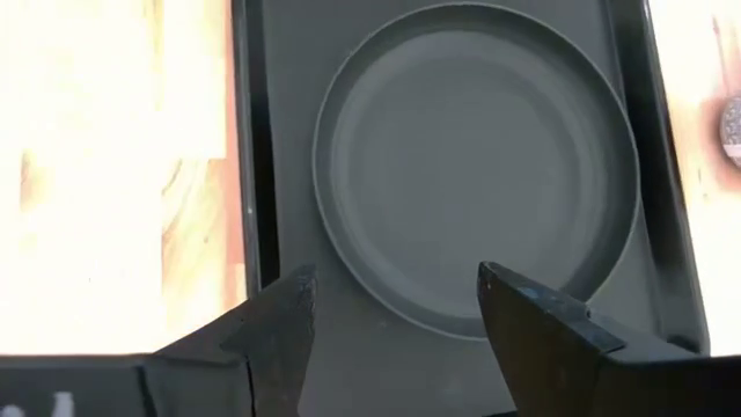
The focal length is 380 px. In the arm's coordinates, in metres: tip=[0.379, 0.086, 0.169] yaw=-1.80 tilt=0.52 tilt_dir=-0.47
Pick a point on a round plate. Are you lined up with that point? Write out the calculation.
Round plate: at (477, 167)
Spot straight below the gripper: (353, 271)
Error right in the image ≈ 0.100 m
Error up in the image ≈ 0.082 m
Image right, in the arm's axes = (cos(yaw), sin(yaw)) = (cos(-1.80), sin(-1.80)) = (-0.227, -0.974)
Image up, in the arm's axes = (-sin(yaw), cos(yaw)) = (0.974, -0.227)
Move = error right * image right + error up * image up = 0.100 * (-0.227, -0.974) + 0.082 * (0.974, -0.227) = (0.057, -0.116) m
New position = tip + move = (0.379, 0.086) + (0.057, -0.116) = (0.436, -0.030) m
Distance to move = sqrt(0.057^2 + (-0.116)^2) = 0.129 m
Lined up (within 0.02 m)? 0.129 >= 0.02, so no
